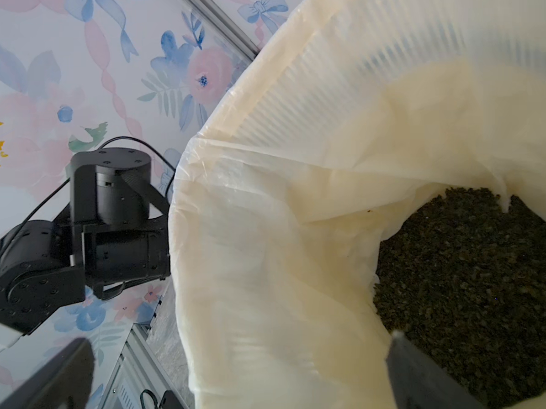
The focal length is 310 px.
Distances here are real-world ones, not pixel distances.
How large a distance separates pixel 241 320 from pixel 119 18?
64.6 centimetres

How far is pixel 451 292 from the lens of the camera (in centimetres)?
34.0

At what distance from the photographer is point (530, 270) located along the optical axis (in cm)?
31.3

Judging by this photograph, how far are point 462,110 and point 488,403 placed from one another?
238 millimetres

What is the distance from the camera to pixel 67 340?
0.655 metres

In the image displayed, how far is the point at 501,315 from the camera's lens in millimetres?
313

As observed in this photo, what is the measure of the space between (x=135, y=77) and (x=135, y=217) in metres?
0.479

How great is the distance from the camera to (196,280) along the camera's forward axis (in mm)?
204

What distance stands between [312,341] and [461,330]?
0.583ft

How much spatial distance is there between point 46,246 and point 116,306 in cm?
52.3

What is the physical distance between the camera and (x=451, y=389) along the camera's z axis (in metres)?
0.077

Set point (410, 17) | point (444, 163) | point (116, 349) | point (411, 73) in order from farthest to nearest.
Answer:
point (116, 349)
point (444, 163)
point (411, 73)
point (410, 17)

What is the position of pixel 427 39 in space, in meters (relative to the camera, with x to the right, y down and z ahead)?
(0.110, -0.111, 0.224)

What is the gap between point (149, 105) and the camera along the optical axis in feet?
2.184

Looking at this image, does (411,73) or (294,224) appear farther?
(294,224)

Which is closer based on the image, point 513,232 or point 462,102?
point 462,102

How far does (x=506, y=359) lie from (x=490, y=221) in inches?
4.91

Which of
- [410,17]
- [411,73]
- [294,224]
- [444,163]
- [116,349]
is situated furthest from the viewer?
[116,349]

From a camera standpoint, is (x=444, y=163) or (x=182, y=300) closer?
(x=182, y=300)

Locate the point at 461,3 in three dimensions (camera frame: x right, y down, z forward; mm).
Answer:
(112, -113, 187)

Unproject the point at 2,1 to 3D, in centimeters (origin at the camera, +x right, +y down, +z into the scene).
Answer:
(-45.5, -32.0, 45.2)

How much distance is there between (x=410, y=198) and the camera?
368 millimetres

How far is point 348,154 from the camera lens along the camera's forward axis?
0.288 meters
